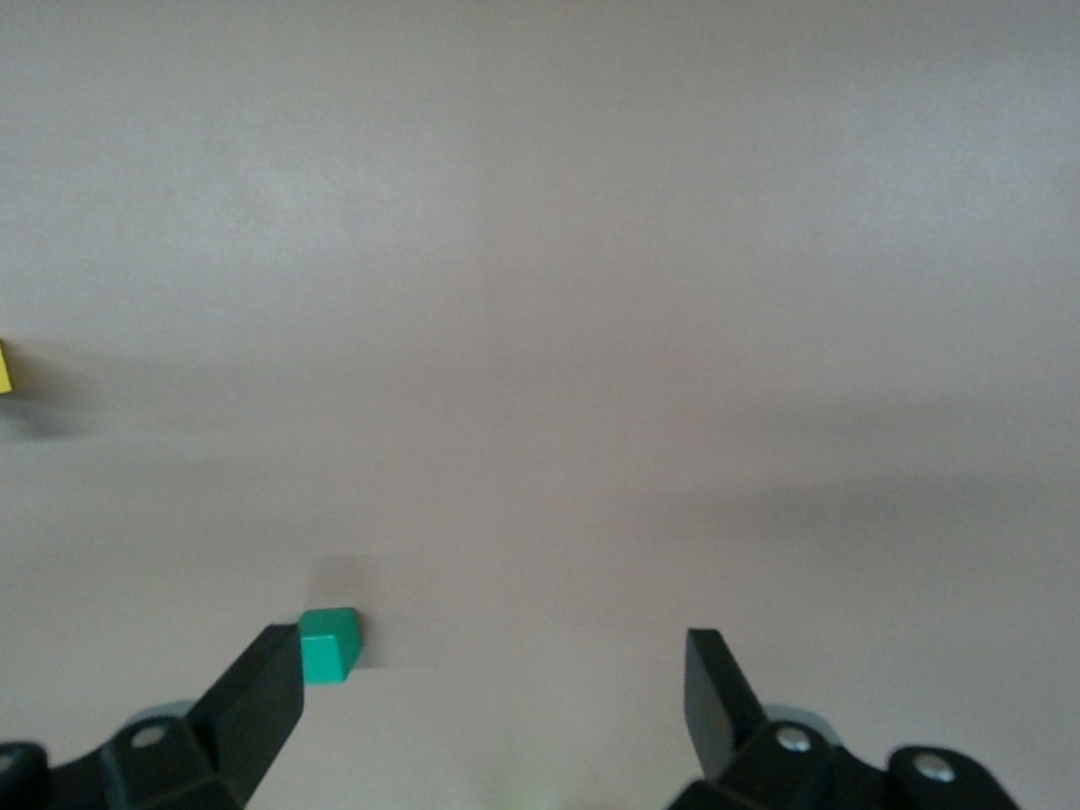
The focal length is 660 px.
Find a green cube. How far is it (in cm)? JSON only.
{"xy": [331, 643], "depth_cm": 57.3}
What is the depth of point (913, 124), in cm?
51.2
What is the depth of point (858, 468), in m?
0.57
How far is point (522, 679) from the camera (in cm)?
63.1
